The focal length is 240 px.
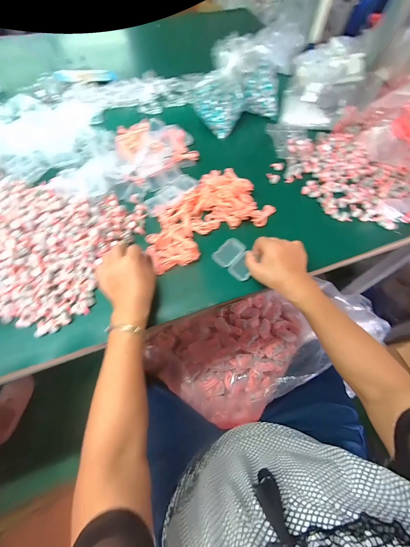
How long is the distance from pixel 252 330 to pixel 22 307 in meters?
0.544

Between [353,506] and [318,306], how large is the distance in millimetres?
213

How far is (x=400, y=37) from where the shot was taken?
606 mm

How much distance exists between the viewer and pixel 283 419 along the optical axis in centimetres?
52.4

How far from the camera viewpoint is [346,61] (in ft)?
2.119

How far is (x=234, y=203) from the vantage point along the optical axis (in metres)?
0.477

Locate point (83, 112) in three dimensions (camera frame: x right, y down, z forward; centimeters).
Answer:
(-33.9, -44.6, 65.9)

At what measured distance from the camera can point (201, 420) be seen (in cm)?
52.7

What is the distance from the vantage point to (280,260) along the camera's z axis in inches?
14.62

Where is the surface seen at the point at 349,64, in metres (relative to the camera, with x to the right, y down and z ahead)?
(0.402, -0.579, 0.658)

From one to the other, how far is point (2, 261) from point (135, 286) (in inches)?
9.45

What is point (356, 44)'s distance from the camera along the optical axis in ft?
2.215

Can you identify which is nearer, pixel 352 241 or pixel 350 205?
pixel 350 205

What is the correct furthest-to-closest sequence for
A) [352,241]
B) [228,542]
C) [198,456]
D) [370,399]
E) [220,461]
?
[352,241] > [198,456] > [220,461] > [370,399] > [228,542]

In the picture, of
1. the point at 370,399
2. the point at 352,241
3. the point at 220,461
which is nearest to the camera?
the point at 370,399

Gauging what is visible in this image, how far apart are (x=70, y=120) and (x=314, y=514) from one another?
905 millimetres

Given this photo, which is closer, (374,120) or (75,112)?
(374,120)

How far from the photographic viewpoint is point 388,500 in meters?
0.218

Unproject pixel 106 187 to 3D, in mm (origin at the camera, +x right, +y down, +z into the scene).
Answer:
(-203, -177, 490)

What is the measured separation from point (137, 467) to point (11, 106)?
2.833ft

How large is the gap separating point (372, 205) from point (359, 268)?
649mm

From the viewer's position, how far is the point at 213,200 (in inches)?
18.59

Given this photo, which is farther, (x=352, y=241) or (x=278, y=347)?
(x=278, y=347)
